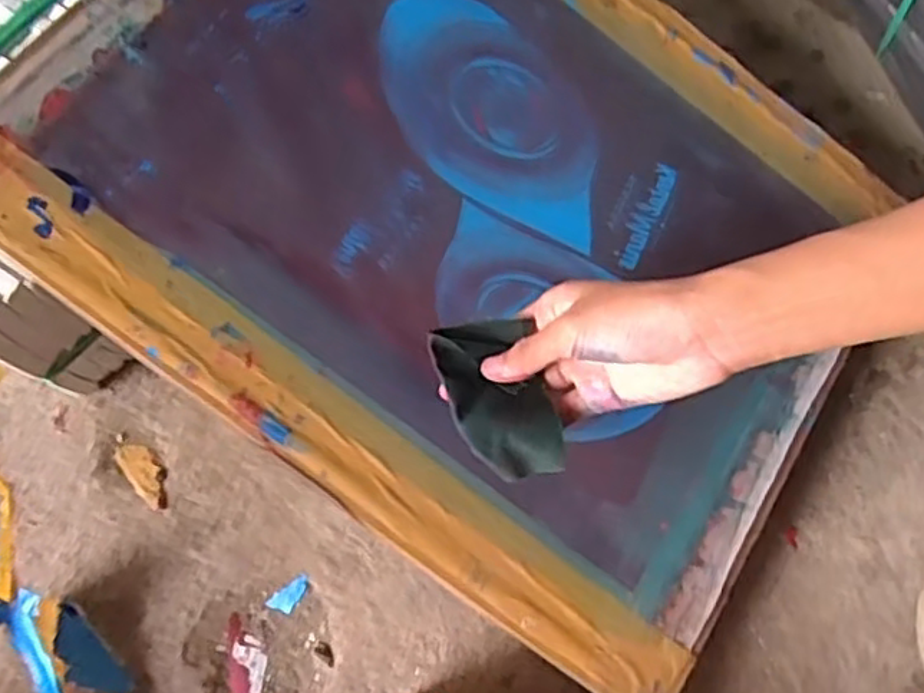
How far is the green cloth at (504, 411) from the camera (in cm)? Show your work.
Endpoints: (477, 321), (523, 479)
Real size ≈ 8.1 cm
Size in pixels = sqrt((523 - 477)^2 + (479 - 321)^2) = 165 px
Focal length ≈ 830 px
Depth = focal length * real size / size in pixels = 830 * 8.1 / 165 = 40.7 cm
